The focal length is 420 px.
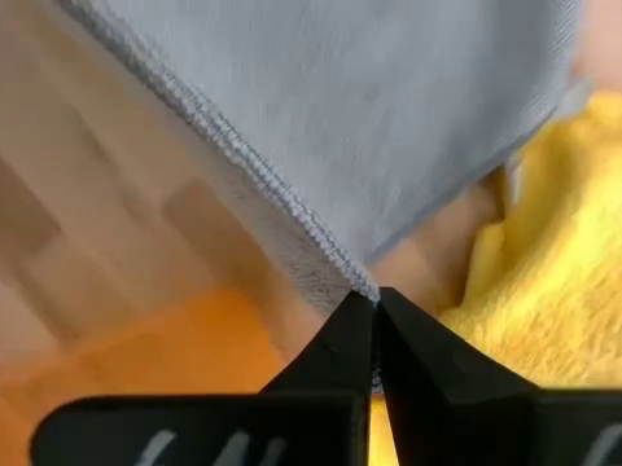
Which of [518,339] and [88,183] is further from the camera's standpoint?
[88,183]

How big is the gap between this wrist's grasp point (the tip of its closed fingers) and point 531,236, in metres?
0.113

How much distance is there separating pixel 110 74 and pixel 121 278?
10.0 cm

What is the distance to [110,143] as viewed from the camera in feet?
0.684

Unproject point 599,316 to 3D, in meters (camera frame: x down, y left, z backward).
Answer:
(0.037, -0.126, -0.175)

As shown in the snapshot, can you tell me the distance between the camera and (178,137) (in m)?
0.207

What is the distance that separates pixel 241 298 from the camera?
8.64 inches

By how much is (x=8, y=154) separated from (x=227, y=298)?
12.6cm

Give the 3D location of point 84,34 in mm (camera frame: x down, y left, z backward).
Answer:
(-92, 104, -199)

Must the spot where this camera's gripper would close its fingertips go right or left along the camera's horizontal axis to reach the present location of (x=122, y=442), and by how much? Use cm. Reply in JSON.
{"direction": "left", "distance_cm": 3.4}

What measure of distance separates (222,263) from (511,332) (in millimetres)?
141

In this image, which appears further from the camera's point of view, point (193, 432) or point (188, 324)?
point (188, 324)

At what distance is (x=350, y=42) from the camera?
194 mm

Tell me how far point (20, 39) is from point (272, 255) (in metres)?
0.154

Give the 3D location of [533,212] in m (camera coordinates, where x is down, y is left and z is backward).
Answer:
(-0.009, -0.102, -0.187)

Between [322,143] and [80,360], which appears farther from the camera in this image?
[80,360]

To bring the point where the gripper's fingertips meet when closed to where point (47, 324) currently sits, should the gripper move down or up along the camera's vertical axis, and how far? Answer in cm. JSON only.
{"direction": "down", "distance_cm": 2.8}

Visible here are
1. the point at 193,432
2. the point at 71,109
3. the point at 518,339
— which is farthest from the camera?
the point at 71,109

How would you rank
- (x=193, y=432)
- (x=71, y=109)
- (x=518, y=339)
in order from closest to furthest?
1. (x=193, y=432)
2. (x=518, y=339)
3. (x=71, y=109)

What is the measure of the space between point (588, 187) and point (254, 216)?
0.150m

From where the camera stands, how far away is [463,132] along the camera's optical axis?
0.196 m

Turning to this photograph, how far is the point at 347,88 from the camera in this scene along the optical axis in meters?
0.197

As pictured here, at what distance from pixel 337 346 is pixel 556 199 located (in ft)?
0.500

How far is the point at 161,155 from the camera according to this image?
20.9 centimetres

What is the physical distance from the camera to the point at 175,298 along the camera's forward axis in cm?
22.0

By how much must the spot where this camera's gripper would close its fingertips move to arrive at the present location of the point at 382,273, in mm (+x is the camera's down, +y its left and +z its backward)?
(2, -20, -107)

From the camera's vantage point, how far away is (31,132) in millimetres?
209
